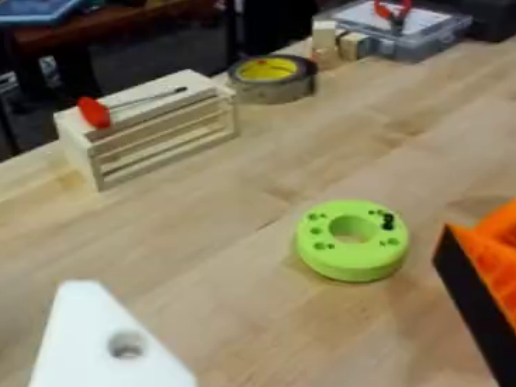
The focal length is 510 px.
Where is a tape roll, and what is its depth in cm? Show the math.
Pixel: (273, 79)
Edges: (231, 79), (314, 79)
Size in the image = 314 − 231 = 83 px
Actual size ≈ 10.6 cm
Depth = focal length × actual size ÷ size in the image = 510 × 10.6 ÷ 83 = 65.1 cm
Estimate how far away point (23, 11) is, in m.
1.50
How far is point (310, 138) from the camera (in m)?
0.58
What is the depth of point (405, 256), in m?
0.41
